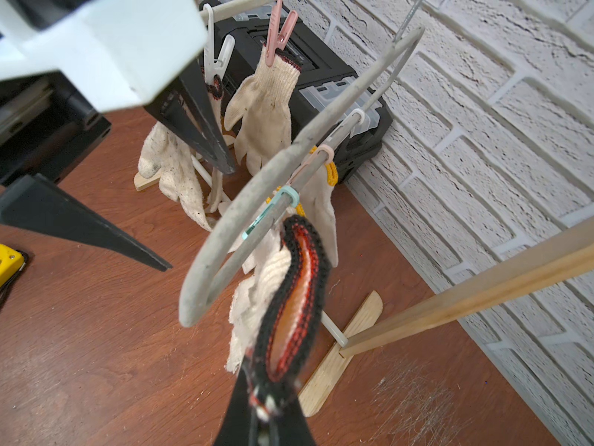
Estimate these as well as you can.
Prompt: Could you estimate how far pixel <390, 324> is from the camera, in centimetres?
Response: 30.2 cm

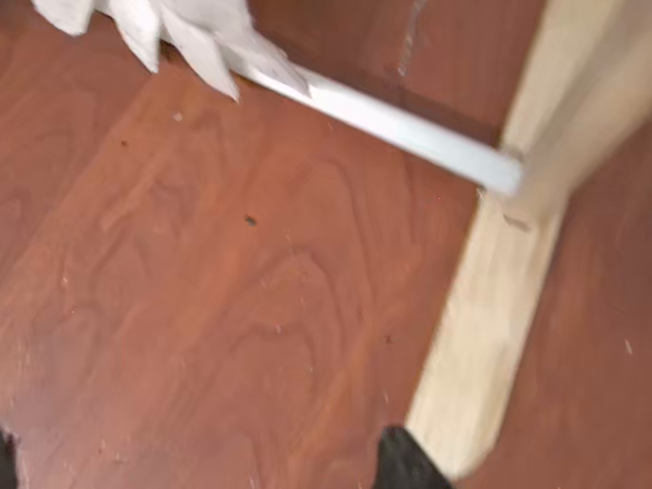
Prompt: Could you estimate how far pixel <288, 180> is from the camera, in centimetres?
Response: 29.6 cm

